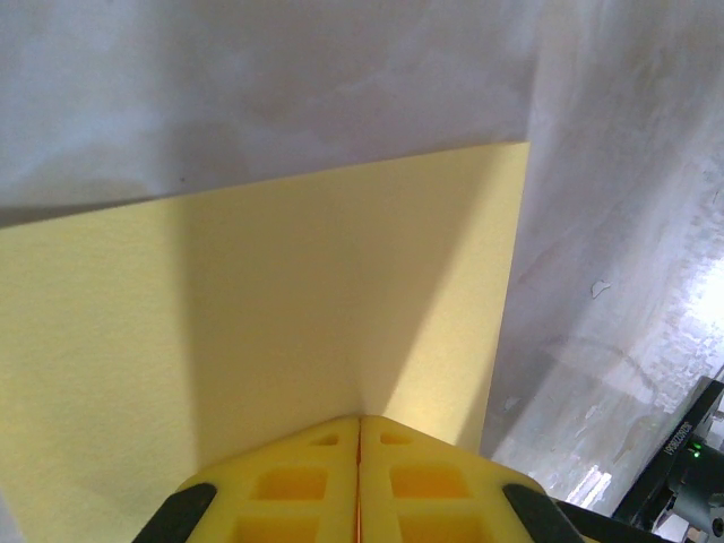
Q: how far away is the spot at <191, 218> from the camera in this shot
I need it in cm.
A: 5.7 cm or so.
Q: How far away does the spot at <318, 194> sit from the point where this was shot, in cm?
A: Its depth is about 6.8 cm.
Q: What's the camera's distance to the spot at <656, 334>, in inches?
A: Roughly 8.9 in from the viewpoint.
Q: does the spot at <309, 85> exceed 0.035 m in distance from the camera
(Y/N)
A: Y
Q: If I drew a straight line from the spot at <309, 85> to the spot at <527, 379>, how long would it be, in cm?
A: My estimate is 11.6 cm.
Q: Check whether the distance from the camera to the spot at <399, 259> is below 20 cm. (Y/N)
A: Y
